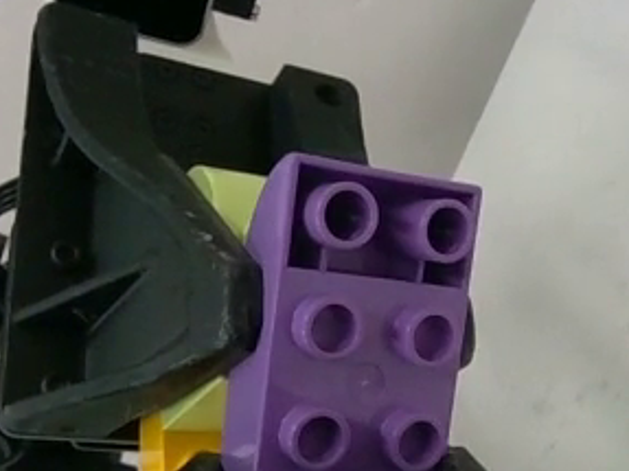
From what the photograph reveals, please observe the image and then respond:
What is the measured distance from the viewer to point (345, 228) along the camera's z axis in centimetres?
12.6

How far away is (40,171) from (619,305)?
12.44 inches

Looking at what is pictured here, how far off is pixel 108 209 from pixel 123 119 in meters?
0.019

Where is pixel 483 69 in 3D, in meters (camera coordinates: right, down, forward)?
(0.140, -0.135, 0.729)

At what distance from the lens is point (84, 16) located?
216mm

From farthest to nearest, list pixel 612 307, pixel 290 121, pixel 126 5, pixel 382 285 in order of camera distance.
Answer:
pixel 612 307 > pixel 126 5 > pixel 290 121 > pixel 382 285

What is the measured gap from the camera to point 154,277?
15.6cm

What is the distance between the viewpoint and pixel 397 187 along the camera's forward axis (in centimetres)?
12.8

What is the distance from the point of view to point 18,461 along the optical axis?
30.8cm

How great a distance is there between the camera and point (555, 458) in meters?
0.432

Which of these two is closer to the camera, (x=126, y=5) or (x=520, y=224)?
(x=126, y=5)

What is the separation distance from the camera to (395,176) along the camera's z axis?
0.127 metres

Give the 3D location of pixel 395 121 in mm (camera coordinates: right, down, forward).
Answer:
(68, -92, 731)

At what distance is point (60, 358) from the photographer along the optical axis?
0.615 ft

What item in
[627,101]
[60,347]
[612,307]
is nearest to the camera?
[60,347]

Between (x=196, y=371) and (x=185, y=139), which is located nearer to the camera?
(x=196, y=371)

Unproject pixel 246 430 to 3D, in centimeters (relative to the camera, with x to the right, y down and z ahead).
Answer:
(-1.0, 2.9, 12.9)

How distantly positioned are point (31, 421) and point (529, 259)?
396mm

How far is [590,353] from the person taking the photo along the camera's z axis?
17.15 inches

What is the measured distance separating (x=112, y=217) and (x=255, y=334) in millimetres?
68

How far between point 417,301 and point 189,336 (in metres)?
0.036

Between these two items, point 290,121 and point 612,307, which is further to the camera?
point 612,307
